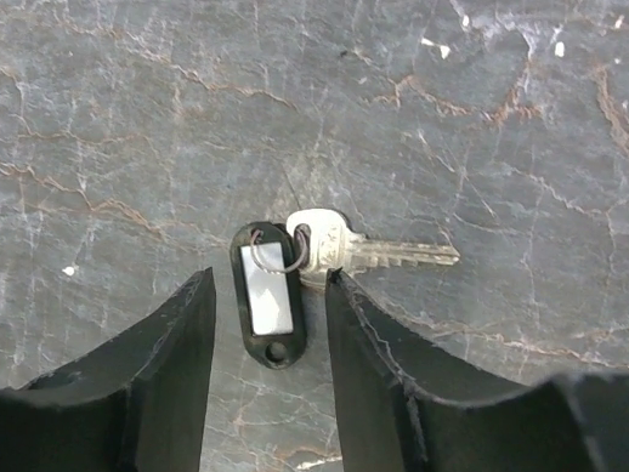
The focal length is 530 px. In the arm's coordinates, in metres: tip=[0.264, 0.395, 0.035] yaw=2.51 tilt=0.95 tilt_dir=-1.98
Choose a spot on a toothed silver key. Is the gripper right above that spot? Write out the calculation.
Toothed silver key: pixel (344, 250)
Where the gripper would land: (286, 277)
Gap right in the picture: about 0.017 m
Gap up in the picture: about 0.009 m
Picture right, in the arm's axes = (cos(yaw), sin(yaw)) = (cos(2.51), sin(2.51)) = (-0.807, 0.590)
Picture up, in the arm's axes = (-sin(yaw), cos(yaw)) = (-0.590, -0.807)
Move = gap right * picture right + gap up * picture up = 0.017 * (-0.807, 0.590) + 0.009 * (-0.590, -0.807) = (-0.019, 0.003) m
New position = tip + move = (0.264, 0.395) + (-0.019, 0.003) = (0.245, 0.398) m
Distance to move = sqrt((-0.019)^2 + 0.003^2) = 0.019 m
Lined up (within 0.02 m)? 0.019 < 0.02, so yes
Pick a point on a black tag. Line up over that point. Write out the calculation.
Black tag: pixel (268, 294)
Where the gripper would land: (286, 277)
Gap right in the picture: about -0.005 m
Gap up in the picture: about -0.005 m
Picture right, in the arm's axes = (cos(yaw), sin(yaw)) = (cos(2.51), sin(2.51)) = (-0.807, 0.590)
Picture up, in the arm's axes = (-sin(yaw), cos(yaw)) = (-0.590, -0.807)
Move = gap right * picture right + gap up * picture up = -0.005 * (-0.807, 0.590) + (-0.005) * (-0.590, -0.807) = (0.007, 0.001) m
New position = tip + move = (0.264, 0.395) + (0.007, 0.001) = (0.271, 0.396) m
Distance to move = sqrt(0.007^2 + 0.001^2) = 0.007 m
Lined up before the move (within 0.02 m)? 0.007 < 0.02, so yes
